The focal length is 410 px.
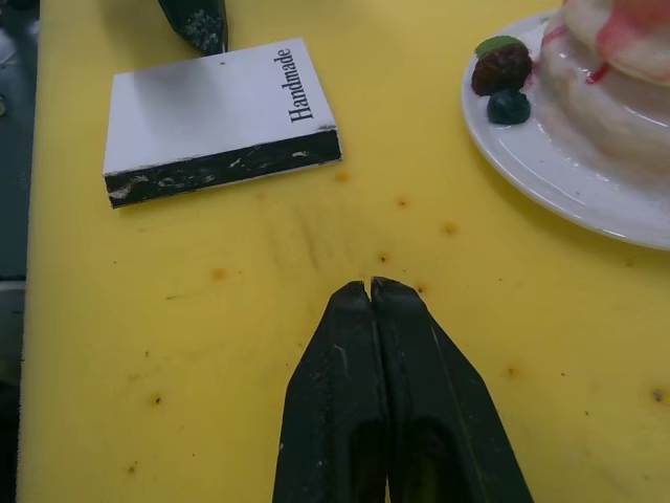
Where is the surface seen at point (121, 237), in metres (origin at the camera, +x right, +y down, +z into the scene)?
(-0.075, -0.004, 0.140)

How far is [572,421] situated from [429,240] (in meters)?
0.063

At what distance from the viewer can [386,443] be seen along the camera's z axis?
0.061m

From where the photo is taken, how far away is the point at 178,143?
14.8 cm

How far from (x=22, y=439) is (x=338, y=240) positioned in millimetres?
104

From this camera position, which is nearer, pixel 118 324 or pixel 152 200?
pixel 118 324

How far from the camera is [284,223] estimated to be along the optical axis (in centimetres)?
14.0

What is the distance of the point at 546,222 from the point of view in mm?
133

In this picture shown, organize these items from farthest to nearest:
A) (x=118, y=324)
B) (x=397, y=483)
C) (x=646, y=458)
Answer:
(x=118, y=324) → (x=646, y=458) → (x=397, y=483)

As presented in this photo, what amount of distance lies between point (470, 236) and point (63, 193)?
150 mm

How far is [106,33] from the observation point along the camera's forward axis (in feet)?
0.685

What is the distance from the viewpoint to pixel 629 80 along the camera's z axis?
106 millimetres

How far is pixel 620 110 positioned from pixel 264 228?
0.111m

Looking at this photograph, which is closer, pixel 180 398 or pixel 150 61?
pixel 180 398

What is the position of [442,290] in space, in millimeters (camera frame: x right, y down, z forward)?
(32, 13, 123)

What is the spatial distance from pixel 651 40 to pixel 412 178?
0.074 metres

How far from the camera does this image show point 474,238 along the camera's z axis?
0.434 ft

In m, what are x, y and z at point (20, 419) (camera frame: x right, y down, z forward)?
(-0.087, 0.047, 0.109)

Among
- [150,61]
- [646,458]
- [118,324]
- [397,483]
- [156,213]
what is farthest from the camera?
[150,61]

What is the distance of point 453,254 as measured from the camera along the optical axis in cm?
13.0

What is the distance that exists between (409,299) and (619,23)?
0.301ft

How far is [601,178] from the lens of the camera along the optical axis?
12.3cm

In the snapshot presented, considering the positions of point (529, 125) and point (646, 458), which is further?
point (529, 125)
